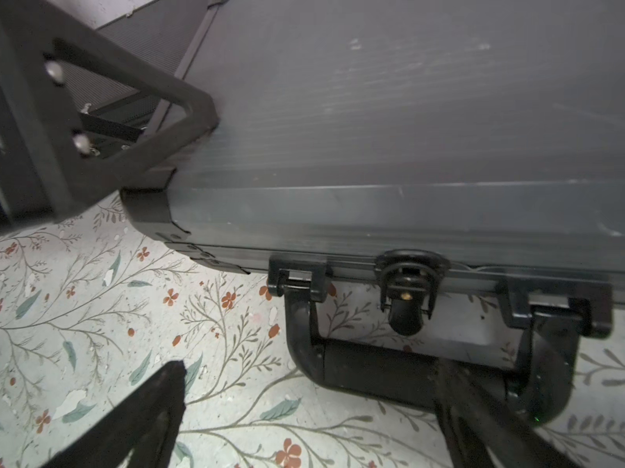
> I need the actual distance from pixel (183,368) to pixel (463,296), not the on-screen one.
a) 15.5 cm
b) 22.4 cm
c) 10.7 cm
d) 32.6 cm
a)
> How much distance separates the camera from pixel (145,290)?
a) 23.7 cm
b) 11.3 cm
a)
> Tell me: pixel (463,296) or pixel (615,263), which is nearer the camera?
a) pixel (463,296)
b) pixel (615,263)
b)
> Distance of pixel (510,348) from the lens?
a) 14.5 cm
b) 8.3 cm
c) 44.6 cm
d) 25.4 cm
a)
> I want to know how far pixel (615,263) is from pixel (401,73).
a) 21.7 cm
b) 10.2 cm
b)
